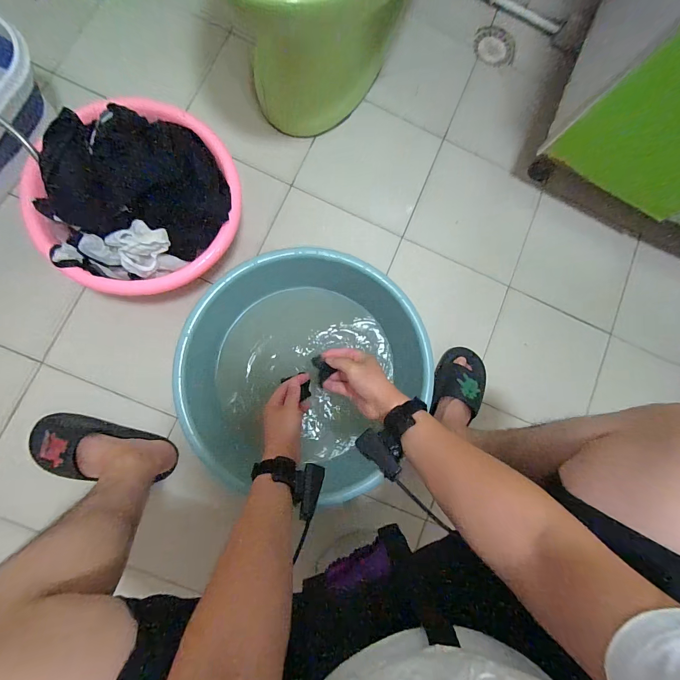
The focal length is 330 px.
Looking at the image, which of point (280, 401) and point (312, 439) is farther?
point (312, 439)

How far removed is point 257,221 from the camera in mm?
777

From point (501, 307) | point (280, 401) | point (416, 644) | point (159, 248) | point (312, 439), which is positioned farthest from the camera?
point (501, 307)

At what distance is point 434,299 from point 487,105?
55.7cm

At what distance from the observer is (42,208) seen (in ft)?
2.012

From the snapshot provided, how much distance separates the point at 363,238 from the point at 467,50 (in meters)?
0.627

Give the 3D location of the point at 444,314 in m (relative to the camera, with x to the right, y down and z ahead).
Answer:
(0.268, -0.065, 0.860)

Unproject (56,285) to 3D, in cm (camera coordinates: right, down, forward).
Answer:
(-58.8, -11.3, 69.2)

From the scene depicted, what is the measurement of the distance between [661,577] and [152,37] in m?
1.452

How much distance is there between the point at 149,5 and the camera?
33.89 inches

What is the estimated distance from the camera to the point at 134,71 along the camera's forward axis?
920 mm

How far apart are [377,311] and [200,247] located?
37.8 centimetres

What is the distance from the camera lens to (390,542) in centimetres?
46.0

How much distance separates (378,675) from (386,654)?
3.6cm

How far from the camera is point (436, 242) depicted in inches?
33.61

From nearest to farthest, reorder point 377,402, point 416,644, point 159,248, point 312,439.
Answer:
point 416,644 → point 377,402 → point 159,248 → point 312,439

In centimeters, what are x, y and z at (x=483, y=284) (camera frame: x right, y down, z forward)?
(35.5, -13.7, 82.7)

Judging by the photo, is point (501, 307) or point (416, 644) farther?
point (501, 307)

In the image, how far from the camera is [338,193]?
33.27 inches

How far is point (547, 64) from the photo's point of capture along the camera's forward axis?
942 millimetres

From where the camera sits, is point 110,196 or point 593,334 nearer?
point 110,196

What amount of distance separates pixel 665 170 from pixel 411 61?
26.23 inches

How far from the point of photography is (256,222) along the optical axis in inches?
30.54
